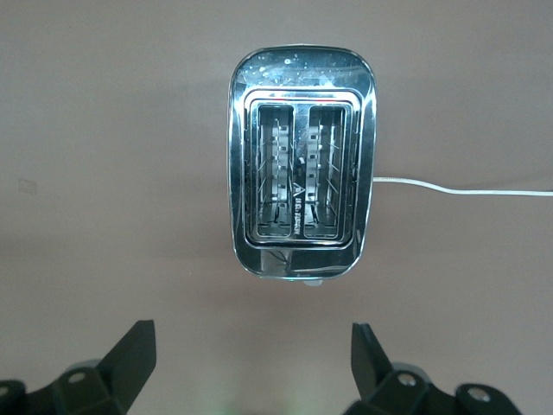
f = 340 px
(1) Left or right: which way must the jaws travel to line up with the toaster near (301, 160)? Tell me briefly.
Solution: Confirmed: right.
(2) Q: Based on the wrist camera image, which vertical direction must the end effector shift to point directly at the toaster near (301, 160)? Tell me briefly.
Solution: That's a move up.
